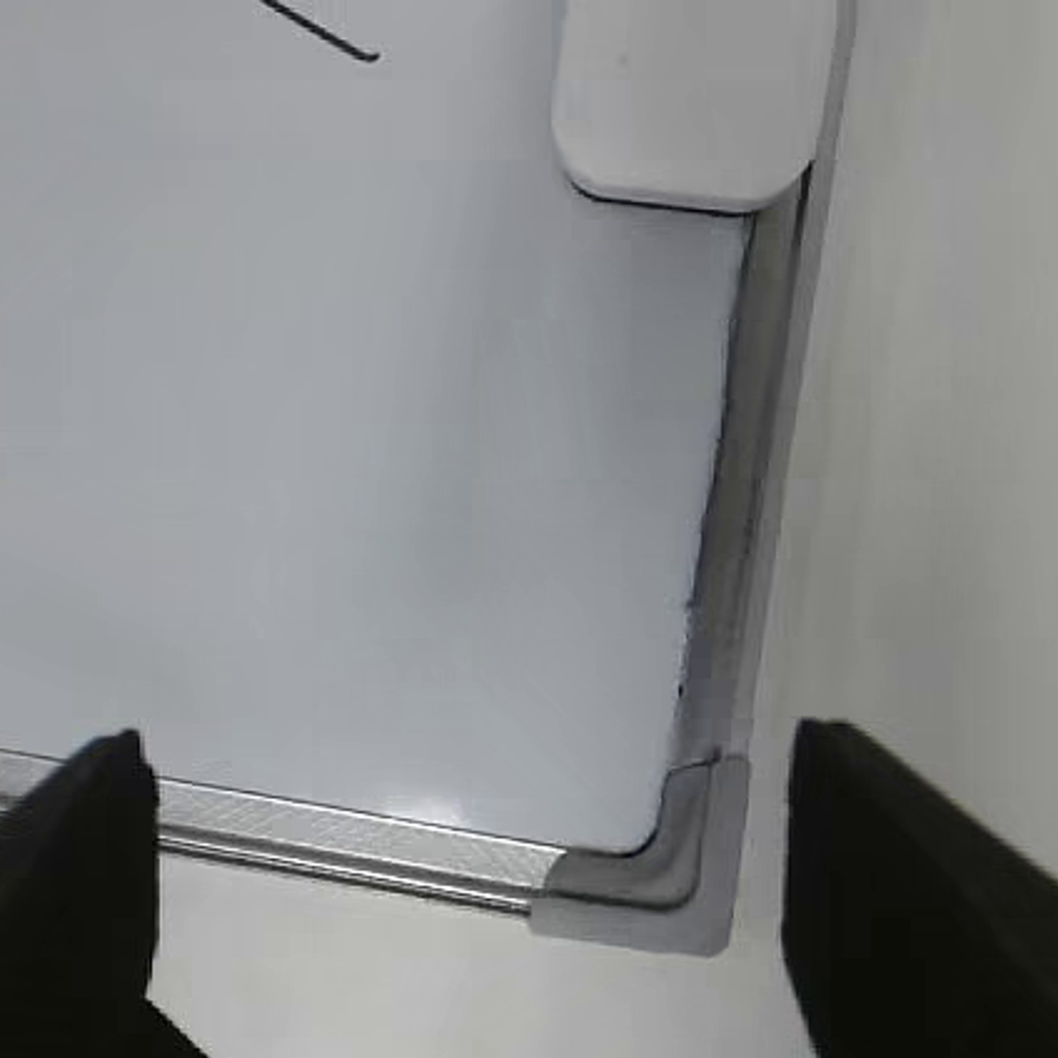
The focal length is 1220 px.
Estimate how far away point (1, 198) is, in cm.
31.9
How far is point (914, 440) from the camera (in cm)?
30.9
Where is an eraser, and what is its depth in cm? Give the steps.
Location: (682, 101)
Opposite edges: (552, 107), (822, 107)
Span in the image = 822 - 552 = 270 px
True span ≈ 6.5 cm
Distance from the camera = focal length × true span / span in the image = 1220 × 6.5 / 270 = 29.4 cm
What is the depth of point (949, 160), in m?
0.312
